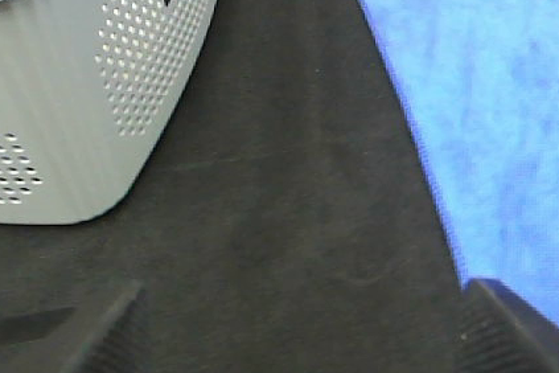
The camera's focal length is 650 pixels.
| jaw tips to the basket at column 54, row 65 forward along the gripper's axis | 23.6 cm |
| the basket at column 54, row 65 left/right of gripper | Left |
